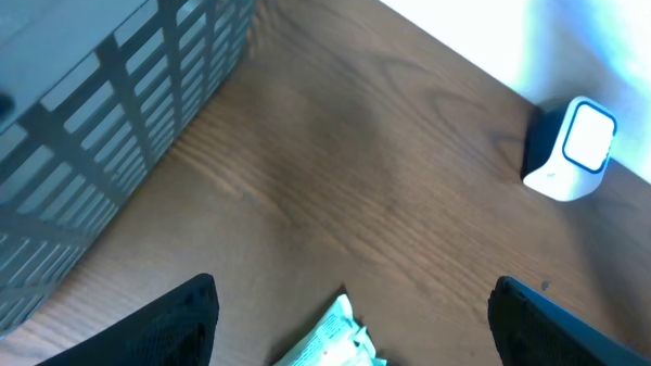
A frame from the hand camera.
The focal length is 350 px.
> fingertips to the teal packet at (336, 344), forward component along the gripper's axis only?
15.4 cm.
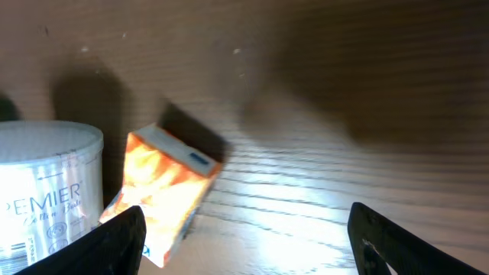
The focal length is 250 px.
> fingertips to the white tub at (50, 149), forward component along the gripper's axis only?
4.8 cm.
